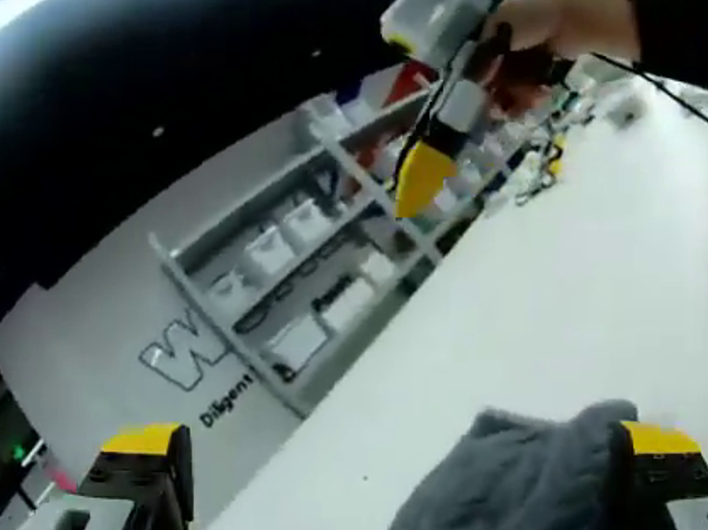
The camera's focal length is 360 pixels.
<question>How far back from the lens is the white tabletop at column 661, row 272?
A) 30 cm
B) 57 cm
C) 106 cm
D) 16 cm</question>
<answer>A</answer>
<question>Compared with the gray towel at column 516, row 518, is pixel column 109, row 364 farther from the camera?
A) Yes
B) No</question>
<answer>A</answer>
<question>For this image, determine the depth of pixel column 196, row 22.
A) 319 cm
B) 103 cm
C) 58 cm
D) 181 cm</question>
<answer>D</answer>
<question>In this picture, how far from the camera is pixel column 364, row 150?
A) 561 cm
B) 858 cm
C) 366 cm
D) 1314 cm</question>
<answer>C</answer>
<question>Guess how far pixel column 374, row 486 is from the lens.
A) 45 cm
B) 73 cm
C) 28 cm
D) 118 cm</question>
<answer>A</answer>
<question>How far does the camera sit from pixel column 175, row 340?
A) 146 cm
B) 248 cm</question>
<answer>B</answer>
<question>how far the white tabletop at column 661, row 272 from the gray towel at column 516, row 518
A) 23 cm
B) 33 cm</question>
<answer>B</answer>
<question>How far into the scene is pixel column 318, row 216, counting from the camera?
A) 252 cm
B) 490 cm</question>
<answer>A</answer>
